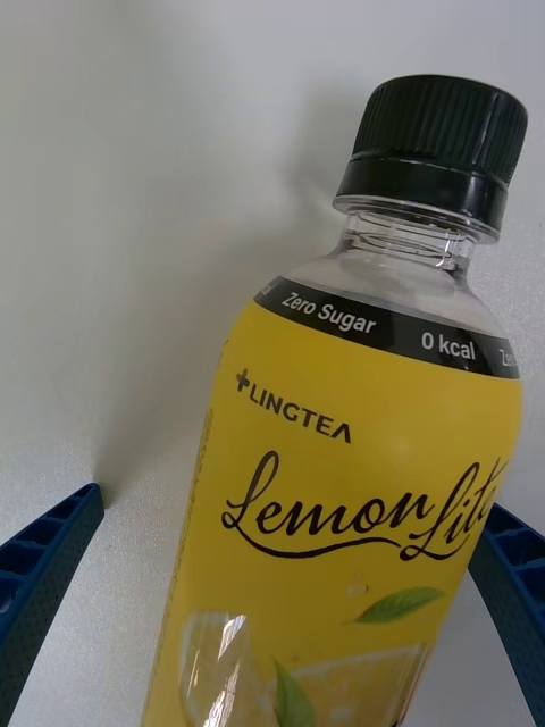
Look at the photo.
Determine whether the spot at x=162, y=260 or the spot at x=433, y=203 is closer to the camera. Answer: The spot at x=433, y=203.
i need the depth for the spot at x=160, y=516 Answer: 0.137 m.
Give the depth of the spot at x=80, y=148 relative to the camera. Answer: 0.115 m.
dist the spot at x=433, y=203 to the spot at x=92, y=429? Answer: 0.108 m.
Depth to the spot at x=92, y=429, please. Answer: 0.131 m.
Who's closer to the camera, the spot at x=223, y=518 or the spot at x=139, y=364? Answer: The spot at x=223, y=518.
